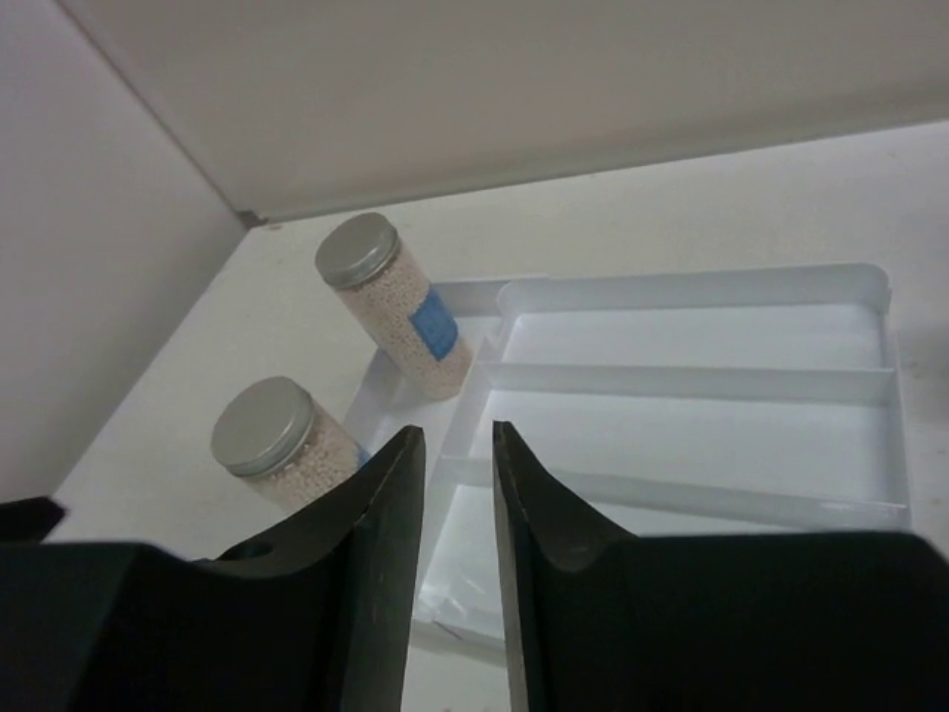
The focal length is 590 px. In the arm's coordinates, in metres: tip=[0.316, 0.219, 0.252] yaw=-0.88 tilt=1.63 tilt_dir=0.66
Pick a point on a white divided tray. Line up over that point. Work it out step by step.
White divided tray: pixel (713, 401)
Going straight down, the gripper lands at: (641, 674)
Error right in the picture ≈ 0.079 m
Error up in the picture ≈ 0.153 m
Picture right, in the arm's axes = (cos(yaw), sin(yaw)) = (cos(-0.88), sin(-0.88)) = (0.637, -0.771)
Picture up, in the arm's axes = (-sin(yaw), cos(yaw)) = (0.771, 0.637)
Move = error right · picture right + error up · picture up = 0.079 · (0.637, -0.771) + 0.153 · (0.771, 0.637) = (0.168, 0.037) m
Target = tip + move = (0.316, 0.219) + (0.168, 0.037) = (0.484, 0.256) m
Length of the move = √(0.168² + 0.037²) = 0.172 m
Lined up before moving (within 0.02 m)? 0.172 ≥ 0.02, so no
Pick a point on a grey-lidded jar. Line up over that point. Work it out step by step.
Grey-lidded jar: pixel (364, 260)
Going straight down, the gripper lands at: (641, 674)
Error right in the picture ≈ -0.101 m
Error up in the picture ≈ 0.215 m
Picture right, in the arm's axes = (cos(yaw), sin(yaw)) = (cos(-0.88), sin(-0.88)) = (0.637, -0.771)
Picture up, in the arm's axes = (-sin(yaw), cos(yaw)) = (0.771, 0.637)
Move = error right · picture right + error up · picture up = -0.101 · (0.637, -0.771) + 0.215 · (0.771, 0.637) = (0.101, 0.215) m
Target = tip + move = (0.316, 0.219) + (0.101, 0.215) = (0.417, 0.434) m
Length of the move = √(0.101² + 0.215²) = 0.238 m
Lined up before moving (within 0.02 m)? 0.238 ≥ 0.02, so no
